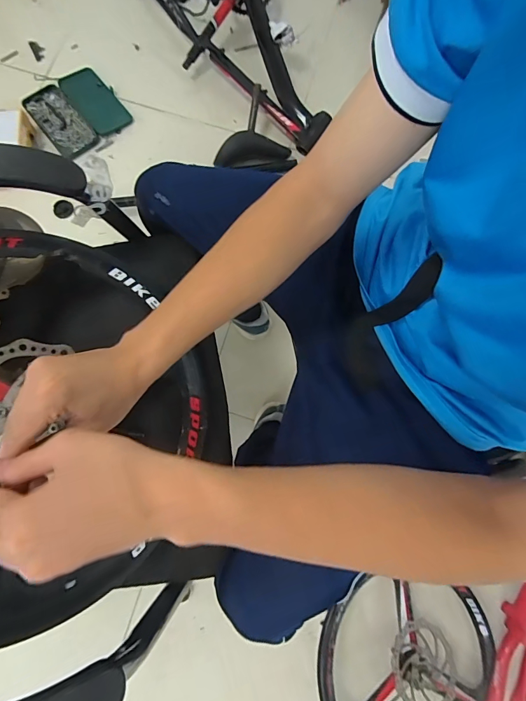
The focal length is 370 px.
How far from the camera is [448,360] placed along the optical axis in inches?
16.48

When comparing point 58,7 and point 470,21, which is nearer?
point 470,21

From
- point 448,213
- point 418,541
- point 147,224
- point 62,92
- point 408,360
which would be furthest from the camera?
point 62,92

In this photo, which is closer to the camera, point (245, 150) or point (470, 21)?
point (470, 21)

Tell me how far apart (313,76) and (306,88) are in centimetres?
4.6

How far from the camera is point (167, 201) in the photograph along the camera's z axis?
0.511 meters

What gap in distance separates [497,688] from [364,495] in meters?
0.977

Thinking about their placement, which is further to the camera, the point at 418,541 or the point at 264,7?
the point at 264,7

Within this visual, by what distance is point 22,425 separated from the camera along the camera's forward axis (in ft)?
0.867

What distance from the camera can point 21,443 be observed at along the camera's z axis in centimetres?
26.6

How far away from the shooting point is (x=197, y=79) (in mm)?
1112

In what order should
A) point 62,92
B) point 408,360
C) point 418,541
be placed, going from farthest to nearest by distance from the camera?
point 62,92 > point 408,360 > point 418,541

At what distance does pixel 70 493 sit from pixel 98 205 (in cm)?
36.0

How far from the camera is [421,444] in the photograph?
459mm

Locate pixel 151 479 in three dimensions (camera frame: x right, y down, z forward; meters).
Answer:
(-0.070, 0.078, 0.236)

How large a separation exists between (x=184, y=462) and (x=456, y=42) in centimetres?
30.5

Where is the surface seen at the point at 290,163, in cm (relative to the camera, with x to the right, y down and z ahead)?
(7.9, -55.3, 105.8)

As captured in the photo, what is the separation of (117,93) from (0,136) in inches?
14.28

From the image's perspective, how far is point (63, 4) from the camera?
1.080 metres

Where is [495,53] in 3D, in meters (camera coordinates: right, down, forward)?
(0.131, -0.168, 0.201)

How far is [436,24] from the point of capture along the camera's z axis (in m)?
0.208

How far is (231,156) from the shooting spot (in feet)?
3.416
